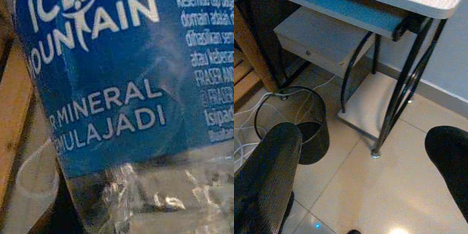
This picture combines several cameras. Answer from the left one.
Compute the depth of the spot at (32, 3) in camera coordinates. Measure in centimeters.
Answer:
About 6.6 cm from the camera.
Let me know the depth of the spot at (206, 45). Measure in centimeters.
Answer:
About 5.9 cm from the camera.
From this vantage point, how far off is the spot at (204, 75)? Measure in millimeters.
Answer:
About 59 mm from the camera.
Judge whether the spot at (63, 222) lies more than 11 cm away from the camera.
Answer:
no
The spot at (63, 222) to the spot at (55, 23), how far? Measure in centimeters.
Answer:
Just about 3.8 cm.
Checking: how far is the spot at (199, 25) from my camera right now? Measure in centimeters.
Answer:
The spot at (199, 25) sits about 5.9 cm away.
